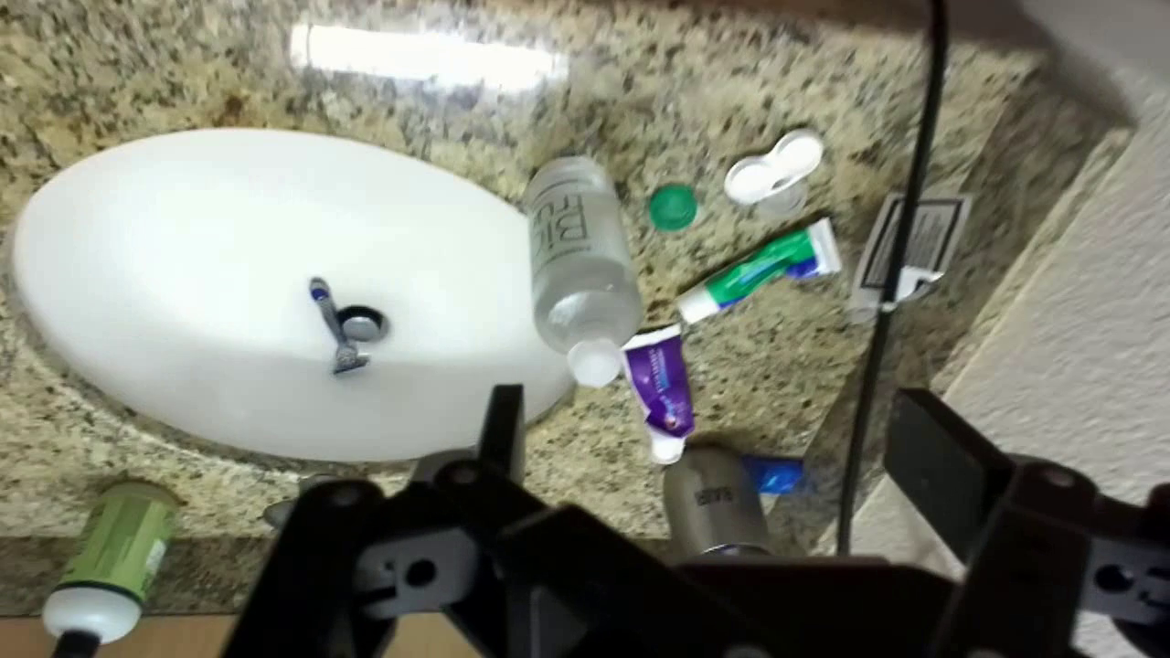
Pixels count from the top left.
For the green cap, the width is 3.4 centimeters.
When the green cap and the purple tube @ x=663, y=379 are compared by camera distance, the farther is the purple tube.
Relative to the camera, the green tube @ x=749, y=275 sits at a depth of 46.8 centimeters.
